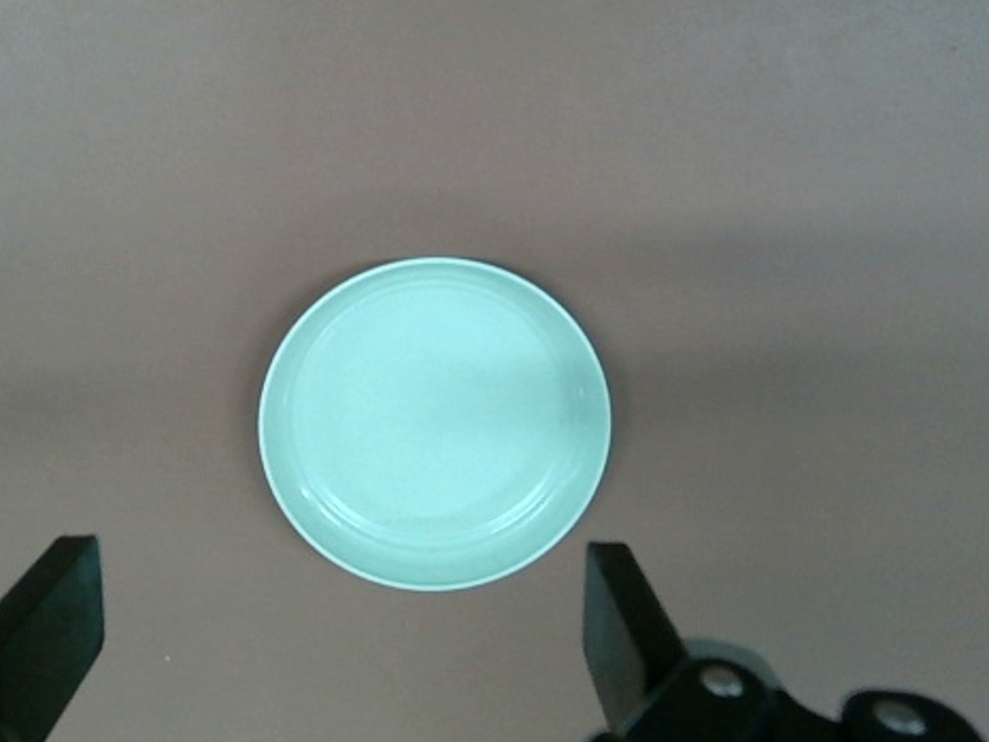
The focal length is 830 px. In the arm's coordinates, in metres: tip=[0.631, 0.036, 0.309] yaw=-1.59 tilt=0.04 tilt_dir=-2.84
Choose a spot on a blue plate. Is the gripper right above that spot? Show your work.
Blue plate: pixel (434, 417)
Going straight down, the gripper lands at: (374, 288)
Gap right in the picture ≈ 0.034 m
Gap up in the picture ≈ -0.080 m
Picture right, in the arm's axes = (cos(yaw), sin(yaw)) = (cos(-1.59), sin(-1.59)) = (-0.019, -1.000)
Picture up, in the arm's axes = (-sin(yaw), cos(yaw)) = (1.000, -0.019)
Move = gap right × picture right + gap up × picture up = 0.034 × (-0.019, -1.000) + (-0.080) × (1.000, -0.019) = (-0.081, -0.032) m
Target = tip + move = (0.631, 0.036) + (-0.081, -0.032) = (0.550, 0.004) m
Length of the move = √((-0.081)² + (-0.032)²) = 0.087 m
Lined up (within 0.02 m)? 0.087 ≥ 0.02, so no
